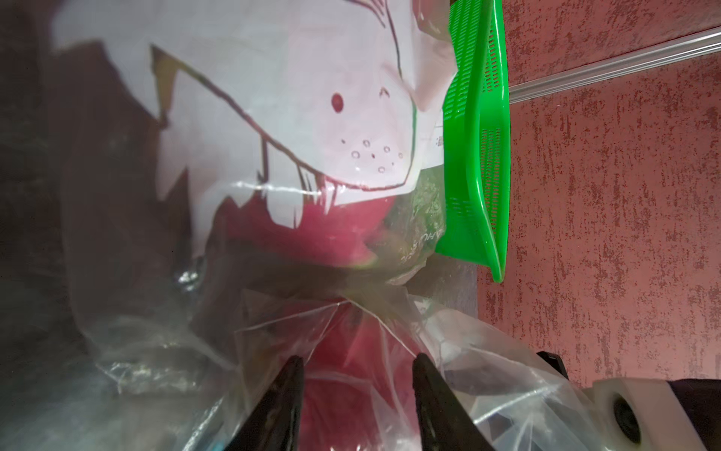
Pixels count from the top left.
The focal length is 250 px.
Tool tip up/down in camera frame to the green perforated basket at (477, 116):
up
forward gripper travel left to the green perforated basket (centimeters):
16.3
the green perforated basket left or right of hand:
right
